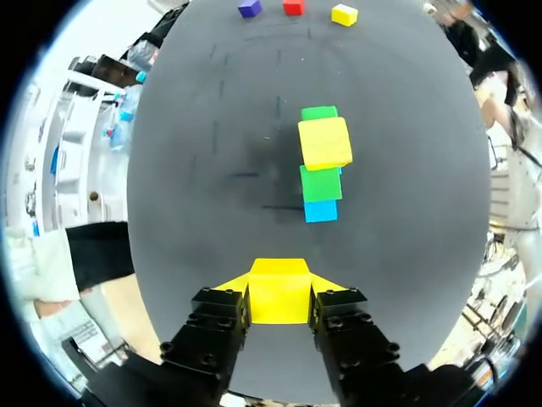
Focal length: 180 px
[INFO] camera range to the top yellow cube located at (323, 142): 104 millimetres
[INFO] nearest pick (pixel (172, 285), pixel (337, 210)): Pixel (337, 210)
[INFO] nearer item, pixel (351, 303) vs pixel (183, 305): Pixel (351, 303)
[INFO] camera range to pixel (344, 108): 180 millimetres
